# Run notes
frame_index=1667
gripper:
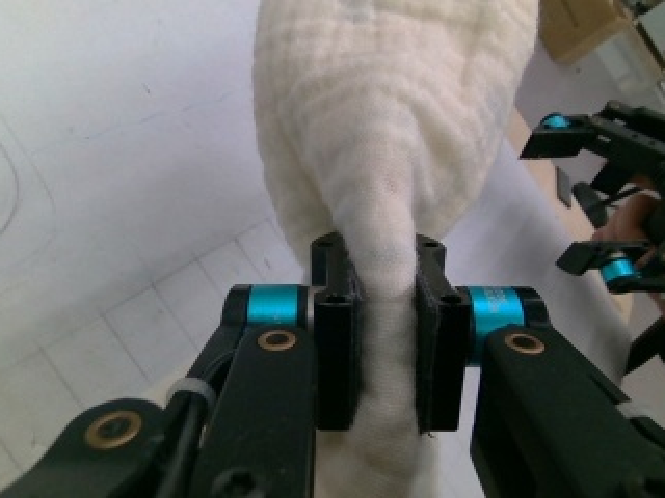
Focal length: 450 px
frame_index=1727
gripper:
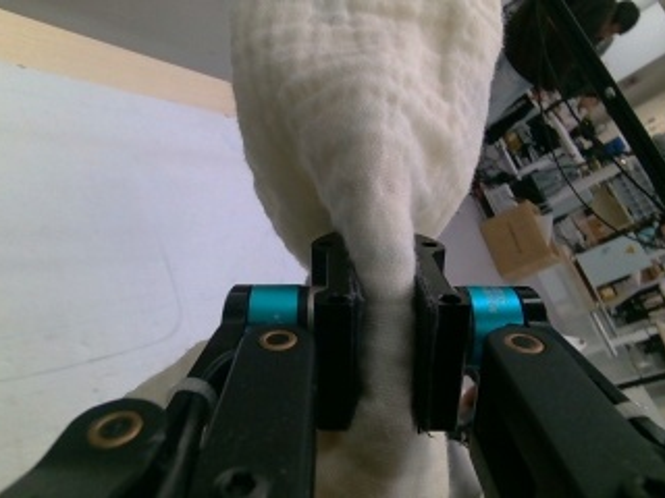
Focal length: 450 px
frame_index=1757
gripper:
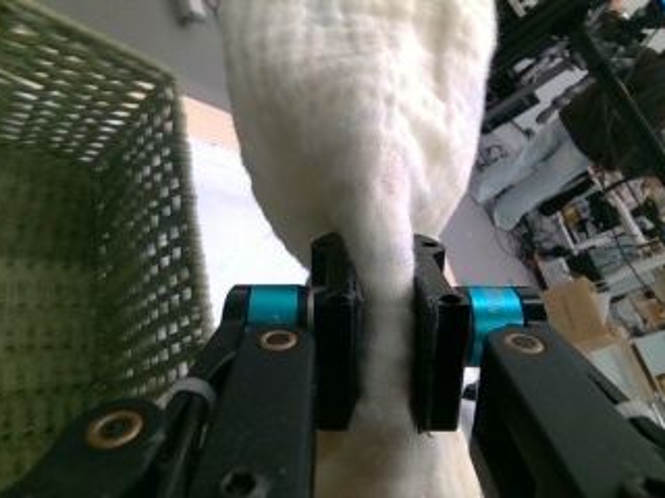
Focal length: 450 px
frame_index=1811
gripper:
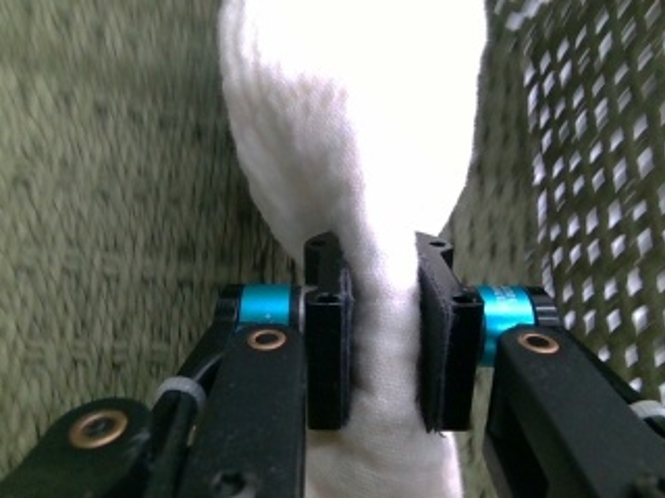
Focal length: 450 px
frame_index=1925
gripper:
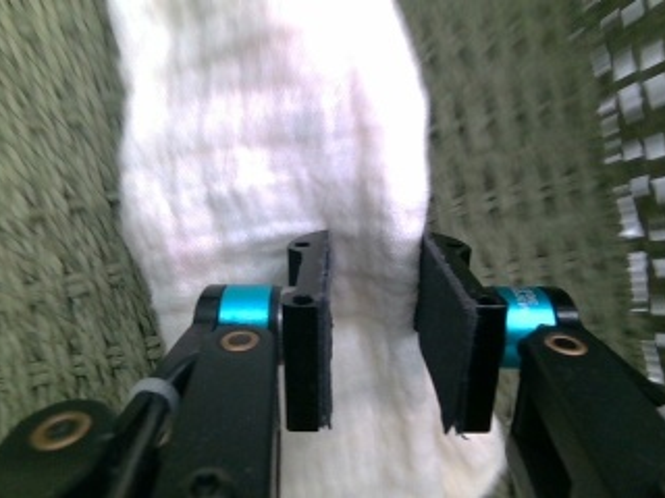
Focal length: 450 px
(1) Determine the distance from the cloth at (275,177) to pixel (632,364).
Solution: About 13.9 cm apart.
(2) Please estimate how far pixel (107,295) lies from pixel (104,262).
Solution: About 0.9 cm, straight-line.
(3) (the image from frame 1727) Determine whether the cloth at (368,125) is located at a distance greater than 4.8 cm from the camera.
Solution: yes
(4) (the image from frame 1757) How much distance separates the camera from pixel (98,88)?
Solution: 28.1 cm, roughly.
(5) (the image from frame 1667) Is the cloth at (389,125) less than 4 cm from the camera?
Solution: no
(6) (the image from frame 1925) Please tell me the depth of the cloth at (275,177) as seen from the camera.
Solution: Maybe 10.3 cm.
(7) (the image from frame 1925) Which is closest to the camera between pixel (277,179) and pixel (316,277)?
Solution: Pixel (316,277) is the nearer one.
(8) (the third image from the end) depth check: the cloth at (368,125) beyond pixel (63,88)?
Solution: no
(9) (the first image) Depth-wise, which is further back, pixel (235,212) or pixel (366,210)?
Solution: Pixel (235,212), by depth.
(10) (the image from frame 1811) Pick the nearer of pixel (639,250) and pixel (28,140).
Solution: Pixel (28,140) is nearer.
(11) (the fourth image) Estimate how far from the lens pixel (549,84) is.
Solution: Depth: 20.4 cm.
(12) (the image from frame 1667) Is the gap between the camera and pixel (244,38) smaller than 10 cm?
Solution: no
